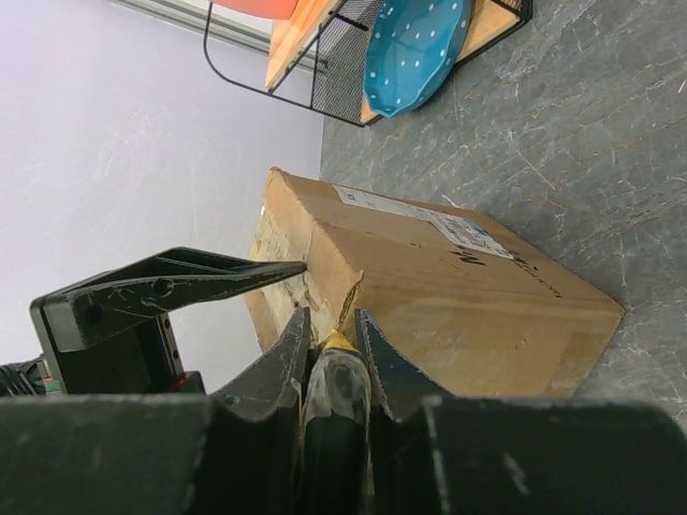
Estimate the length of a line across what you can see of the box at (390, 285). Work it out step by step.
Real size: about 25.9 cm
Edge pixels: (252, 254), (609, 336)
Apparent size = sqrt((609 - 252)^2 + (336 - 254)^2) = 366 px
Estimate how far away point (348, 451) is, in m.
0.08
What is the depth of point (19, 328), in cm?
62.2
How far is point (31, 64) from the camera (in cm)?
65.6
